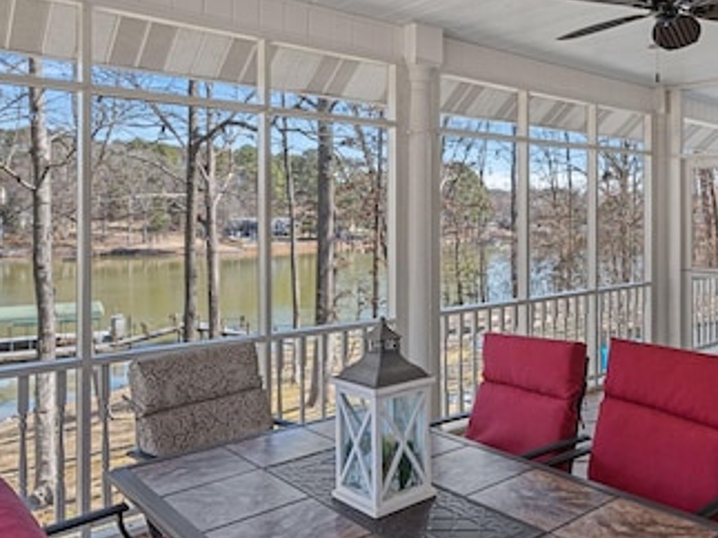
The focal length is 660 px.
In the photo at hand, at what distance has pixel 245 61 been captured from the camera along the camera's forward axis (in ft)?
13.4

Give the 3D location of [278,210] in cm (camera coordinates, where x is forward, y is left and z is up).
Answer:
(430, 47, 38)

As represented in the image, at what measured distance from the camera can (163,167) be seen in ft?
13.0

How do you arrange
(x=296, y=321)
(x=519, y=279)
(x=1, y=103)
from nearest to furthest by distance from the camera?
(x=1, y=103) < (x=296, y=321) < (x=519, y=279)

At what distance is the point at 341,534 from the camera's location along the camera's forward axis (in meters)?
1.79

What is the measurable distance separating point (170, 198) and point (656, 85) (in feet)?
15.6

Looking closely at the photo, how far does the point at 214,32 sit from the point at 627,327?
4.58 metres

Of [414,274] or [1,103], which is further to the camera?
[414,274]

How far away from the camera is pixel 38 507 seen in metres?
3.82

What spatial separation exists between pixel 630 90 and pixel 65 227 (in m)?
4.92

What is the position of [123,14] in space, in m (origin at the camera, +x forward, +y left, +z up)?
(3.64, 1.18, 1.32)

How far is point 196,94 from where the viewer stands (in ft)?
12.8

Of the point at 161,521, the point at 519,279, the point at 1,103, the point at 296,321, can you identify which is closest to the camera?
the point at 161,521

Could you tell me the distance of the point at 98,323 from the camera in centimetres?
375

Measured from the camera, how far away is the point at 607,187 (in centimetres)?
601

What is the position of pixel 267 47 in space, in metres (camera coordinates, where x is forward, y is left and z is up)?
(4.06, 0.52, 1.33)

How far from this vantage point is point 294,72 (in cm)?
424

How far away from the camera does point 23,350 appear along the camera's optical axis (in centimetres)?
362

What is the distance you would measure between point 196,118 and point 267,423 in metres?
1.84

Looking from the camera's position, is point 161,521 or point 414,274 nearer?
point 161,521

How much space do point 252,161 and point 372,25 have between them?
1.21m

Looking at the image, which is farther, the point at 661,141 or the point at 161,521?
the point at 661,141

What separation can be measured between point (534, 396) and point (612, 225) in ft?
12.7
